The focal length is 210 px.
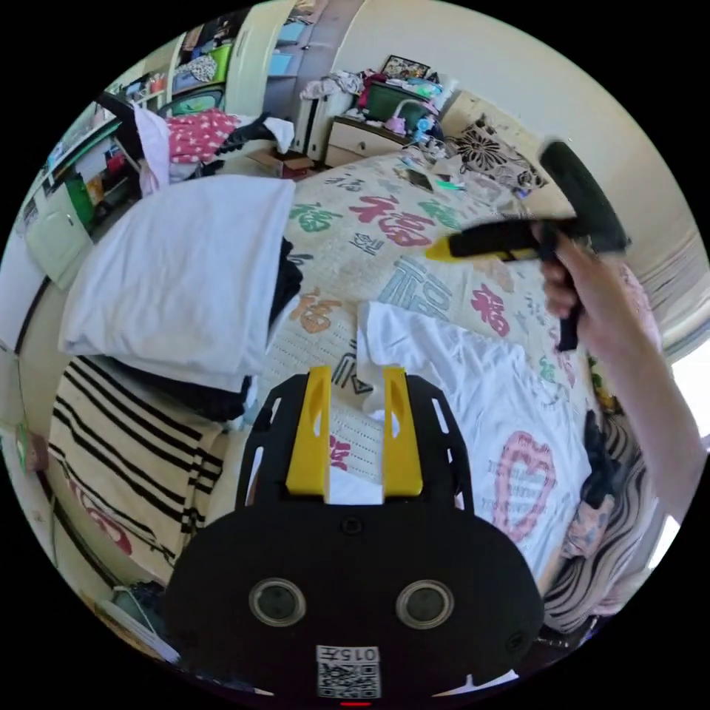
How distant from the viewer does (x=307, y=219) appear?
0.42m

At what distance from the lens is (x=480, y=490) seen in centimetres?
31.3

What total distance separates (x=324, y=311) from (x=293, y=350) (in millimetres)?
87

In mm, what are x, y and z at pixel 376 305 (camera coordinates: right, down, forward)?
(33, -107, 373)

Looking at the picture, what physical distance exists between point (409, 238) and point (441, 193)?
59.0 cm

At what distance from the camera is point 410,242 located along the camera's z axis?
0.48 meters

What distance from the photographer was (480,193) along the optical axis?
90.7 cm

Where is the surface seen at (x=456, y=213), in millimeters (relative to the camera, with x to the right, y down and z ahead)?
(415, -631, 685)

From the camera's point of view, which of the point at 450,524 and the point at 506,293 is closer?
the point at 450,524

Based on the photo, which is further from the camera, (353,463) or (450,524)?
(353,463)

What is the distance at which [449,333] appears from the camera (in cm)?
40.9

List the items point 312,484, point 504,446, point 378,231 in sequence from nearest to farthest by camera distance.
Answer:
point 312,484 → point 504,446 → point 378,231

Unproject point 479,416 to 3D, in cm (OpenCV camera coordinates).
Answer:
(23.7, 10.2, 36.0)

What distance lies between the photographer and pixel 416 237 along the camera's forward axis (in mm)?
504

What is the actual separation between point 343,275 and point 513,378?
459mm

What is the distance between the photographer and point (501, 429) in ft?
1.20

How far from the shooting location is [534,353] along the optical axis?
50.0 cm

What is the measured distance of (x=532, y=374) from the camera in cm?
46.0

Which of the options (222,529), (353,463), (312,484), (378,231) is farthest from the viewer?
(378,231)

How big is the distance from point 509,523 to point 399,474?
526 millimetres

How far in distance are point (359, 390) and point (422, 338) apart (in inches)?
6.51

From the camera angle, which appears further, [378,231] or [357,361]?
[378,231]

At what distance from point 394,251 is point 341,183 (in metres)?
0.36
